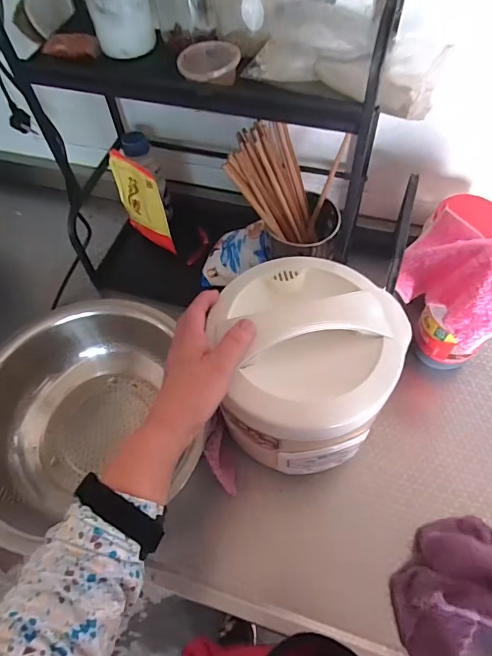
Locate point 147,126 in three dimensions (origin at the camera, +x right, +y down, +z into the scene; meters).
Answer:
(-0.163, -0.335, 0.732)

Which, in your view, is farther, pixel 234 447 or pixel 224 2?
pixel 234 447

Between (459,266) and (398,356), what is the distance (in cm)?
15.4

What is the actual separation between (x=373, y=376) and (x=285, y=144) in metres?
0.307

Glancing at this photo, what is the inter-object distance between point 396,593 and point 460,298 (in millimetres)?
344

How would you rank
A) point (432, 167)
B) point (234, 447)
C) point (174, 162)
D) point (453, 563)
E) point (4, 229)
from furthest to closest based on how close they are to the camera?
point (4, 229), point (174, 162), point (432, 167), point (234, 447), point (453, 563)

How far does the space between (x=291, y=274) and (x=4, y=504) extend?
44.2 centimetres

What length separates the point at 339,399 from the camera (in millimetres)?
430

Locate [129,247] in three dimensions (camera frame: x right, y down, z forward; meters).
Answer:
(-0.214, -0.149, 0.807)

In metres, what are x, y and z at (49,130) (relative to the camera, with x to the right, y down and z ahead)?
(-0.253, -0.253, 0.565)

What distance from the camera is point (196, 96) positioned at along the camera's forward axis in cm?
45.8

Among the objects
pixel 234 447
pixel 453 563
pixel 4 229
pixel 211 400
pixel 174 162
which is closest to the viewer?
pixel 211 400

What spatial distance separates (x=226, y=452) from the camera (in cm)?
56.7

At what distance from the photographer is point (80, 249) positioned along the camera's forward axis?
2.281 ft

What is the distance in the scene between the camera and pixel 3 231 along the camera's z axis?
88.3 cm

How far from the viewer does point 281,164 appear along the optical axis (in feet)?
1.800

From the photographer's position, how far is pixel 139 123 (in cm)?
72.8

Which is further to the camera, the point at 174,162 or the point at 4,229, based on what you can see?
the point at 4,229

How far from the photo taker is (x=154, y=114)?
2.360 feet

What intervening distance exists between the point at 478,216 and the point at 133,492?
20.92 inches

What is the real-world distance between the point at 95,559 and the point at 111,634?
0.056m

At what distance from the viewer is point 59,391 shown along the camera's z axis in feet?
2.002

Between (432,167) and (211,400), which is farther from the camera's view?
(432,167)
